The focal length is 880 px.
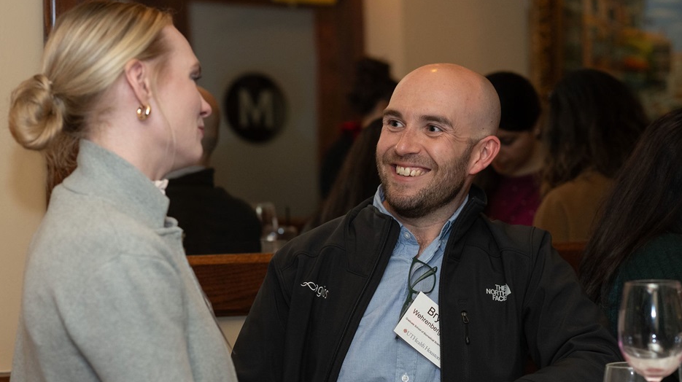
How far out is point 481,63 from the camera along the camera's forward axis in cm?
537

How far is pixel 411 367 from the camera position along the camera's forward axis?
2022 millimetres

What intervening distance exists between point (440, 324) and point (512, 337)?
6.9 inches

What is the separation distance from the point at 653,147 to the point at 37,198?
5.48 feet

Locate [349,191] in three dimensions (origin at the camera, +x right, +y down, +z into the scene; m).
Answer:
(0.03, 0.00, 3.02)

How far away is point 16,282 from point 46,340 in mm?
1155

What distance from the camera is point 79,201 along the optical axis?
1.34m

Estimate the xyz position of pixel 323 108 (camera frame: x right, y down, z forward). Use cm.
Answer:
(-14, -68, 715)

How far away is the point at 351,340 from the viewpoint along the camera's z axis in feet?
6.70

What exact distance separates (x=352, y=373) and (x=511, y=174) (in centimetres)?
205

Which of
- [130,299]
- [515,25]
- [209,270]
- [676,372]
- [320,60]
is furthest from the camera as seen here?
[320,60]

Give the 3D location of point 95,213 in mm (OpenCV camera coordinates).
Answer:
(-369, 33, 1318)

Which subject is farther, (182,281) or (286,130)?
(286,130)

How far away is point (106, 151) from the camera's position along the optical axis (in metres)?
1.38

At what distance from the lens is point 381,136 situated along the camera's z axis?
7.50 feet

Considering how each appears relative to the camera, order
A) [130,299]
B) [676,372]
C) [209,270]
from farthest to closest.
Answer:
[209,270], [676,372], [130,299]

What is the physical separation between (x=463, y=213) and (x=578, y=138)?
1559mm

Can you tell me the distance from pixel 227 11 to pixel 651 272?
5.49 m

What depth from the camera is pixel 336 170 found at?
179 inches

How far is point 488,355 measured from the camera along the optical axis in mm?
2011

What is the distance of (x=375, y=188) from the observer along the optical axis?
299cm

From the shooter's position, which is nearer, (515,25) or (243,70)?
(515,25)

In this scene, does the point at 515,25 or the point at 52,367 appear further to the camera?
the point at 515,25
